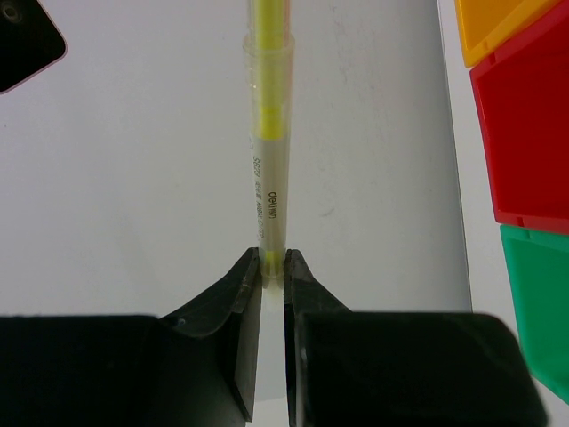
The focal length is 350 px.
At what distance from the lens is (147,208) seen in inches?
22.84

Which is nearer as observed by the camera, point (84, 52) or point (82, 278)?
point (84, 52)

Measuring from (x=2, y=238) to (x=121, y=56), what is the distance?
14.98 inches

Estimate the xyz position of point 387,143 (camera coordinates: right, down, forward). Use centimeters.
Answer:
(16.5, -12.3, 57.2)

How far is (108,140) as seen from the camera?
0.550 meters

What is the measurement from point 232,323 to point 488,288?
524mm

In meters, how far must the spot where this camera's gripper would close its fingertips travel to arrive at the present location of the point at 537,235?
0.187

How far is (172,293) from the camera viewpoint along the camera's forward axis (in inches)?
24.54

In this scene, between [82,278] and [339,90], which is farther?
[82,278]

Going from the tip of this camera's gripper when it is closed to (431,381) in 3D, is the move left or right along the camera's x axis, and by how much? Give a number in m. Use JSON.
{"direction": "right", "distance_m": 0.019}

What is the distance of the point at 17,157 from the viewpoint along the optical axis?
55.8 cm

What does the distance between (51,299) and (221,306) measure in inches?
27.40

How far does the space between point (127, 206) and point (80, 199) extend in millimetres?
80

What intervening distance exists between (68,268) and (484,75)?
2.200 ft

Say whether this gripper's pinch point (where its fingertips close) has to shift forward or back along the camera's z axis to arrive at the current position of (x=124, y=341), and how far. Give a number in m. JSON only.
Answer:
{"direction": "back", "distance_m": 0.116}

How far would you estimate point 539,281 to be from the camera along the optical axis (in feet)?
0.842

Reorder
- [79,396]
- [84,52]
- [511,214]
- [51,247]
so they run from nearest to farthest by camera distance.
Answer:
[79,396] < [511,214] < [84,52] < [51,247]

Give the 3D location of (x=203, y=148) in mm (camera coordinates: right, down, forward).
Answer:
(-134, -112, 556)

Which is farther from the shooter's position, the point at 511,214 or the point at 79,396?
the point at 511,214

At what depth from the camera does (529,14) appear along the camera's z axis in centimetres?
18.6

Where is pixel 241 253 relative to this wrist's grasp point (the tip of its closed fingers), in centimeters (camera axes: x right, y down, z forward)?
(-7.3, 4.4, 45.2)

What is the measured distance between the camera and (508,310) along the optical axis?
44.9cm

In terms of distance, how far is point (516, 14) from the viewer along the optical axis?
197 millimetres

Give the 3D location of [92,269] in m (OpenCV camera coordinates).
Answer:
(-0.345, 0.090, 0.611)

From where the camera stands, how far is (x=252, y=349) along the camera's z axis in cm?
10.4

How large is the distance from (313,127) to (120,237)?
0.378 meters

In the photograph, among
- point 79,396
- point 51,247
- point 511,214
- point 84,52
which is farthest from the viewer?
point 51,247
